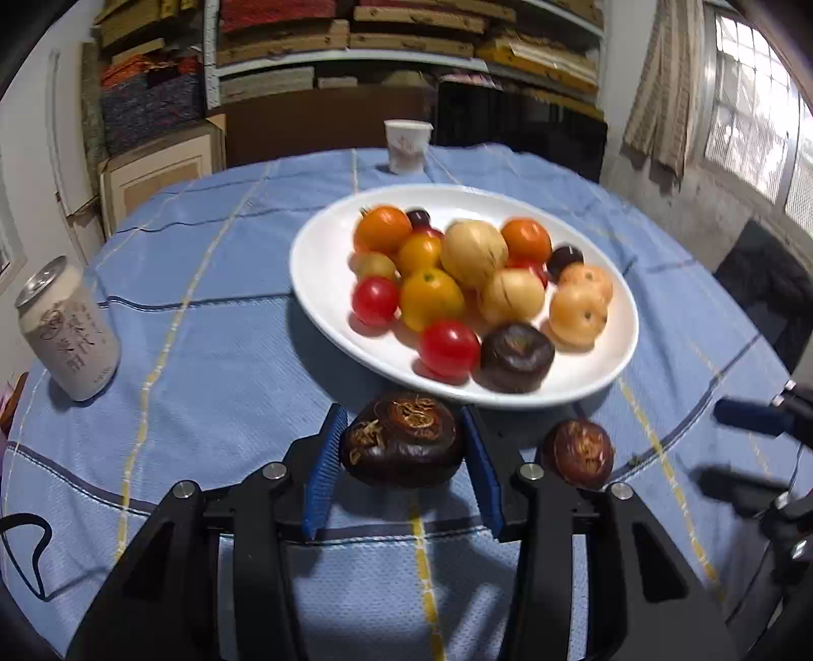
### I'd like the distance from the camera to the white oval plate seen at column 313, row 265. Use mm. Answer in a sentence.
From the viewpoint of this photo, the white oval plate seen at column 313, row 265 is 199 millimetres away.

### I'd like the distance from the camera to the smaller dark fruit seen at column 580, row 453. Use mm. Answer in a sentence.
From the viewpoint of this photo, the smaller dark fruit seen at column 580, row 453 is 122 millimetres away.

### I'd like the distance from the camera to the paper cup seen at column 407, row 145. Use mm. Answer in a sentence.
From the viewpoint of this photo, the paper cup seen at column 407, row 145 is 402 millimetres away.

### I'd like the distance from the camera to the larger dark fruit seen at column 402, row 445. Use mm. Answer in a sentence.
From the viewpoint of this photo, the larger dark fruit seen at column 402, row 445 is 99 millimetres away.

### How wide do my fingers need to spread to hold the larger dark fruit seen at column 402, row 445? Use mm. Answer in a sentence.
Side to side, the width of the larger dark fruit seen at column 402, row 445 is about 43 millimetres.

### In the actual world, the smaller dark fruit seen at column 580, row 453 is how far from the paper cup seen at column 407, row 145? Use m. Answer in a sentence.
The direct distance between the smaller dark fruit seen at column 580, row 453 and the paper cup seen at column 407, row 145 works out to 0.444 metres.

